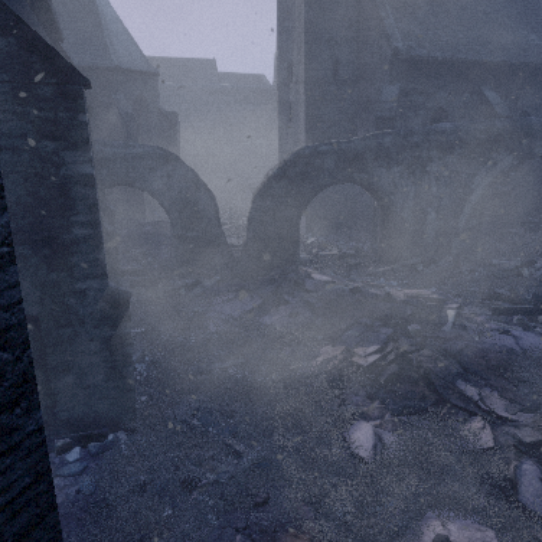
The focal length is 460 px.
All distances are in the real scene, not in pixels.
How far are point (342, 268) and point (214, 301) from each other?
180 inches

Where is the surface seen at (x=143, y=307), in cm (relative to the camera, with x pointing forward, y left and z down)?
(1123, 306, 82)

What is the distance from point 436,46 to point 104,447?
17.4m

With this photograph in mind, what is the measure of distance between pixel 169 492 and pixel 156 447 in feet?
2.16

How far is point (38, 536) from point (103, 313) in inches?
191

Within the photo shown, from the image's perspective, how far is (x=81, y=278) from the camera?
6.30m

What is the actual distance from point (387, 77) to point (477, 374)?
12.6 meters

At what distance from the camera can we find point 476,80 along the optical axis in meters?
17.9

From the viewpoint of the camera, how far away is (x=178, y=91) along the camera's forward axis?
40.6 meters

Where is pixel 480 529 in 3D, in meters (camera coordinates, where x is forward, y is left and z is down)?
(4.89, -2.12, 2.58)

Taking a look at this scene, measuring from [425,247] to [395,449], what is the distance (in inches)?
365

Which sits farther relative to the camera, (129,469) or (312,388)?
(312,388)

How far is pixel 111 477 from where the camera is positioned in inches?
239

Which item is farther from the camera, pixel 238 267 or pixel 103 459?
pixel 238 267

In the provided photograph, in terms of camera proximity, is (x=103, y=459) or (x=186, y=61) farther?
(x=186, y=61)

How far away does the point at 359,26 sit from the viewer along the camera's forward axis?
18220mm

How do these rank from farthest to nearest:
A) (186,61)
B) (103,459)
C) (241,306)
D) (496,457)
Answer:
1. (186,61)
2. (241,306)
3. (103,459)
4. (496,457)

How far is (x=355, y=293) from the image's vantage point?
37.0 ft

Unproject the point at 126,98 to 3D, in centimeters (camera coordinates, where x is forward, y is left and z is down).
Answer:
(2174, 701, -842)

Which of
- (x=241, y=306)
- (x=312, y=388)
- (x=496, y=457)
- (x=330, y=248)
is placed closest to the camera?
(x=496, y=457)

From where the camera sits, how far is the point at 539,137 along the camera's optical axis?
14268mm

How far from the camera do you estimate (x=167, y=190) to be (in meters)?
13.1

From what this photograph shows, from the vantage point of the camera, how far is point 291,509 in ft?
17.6
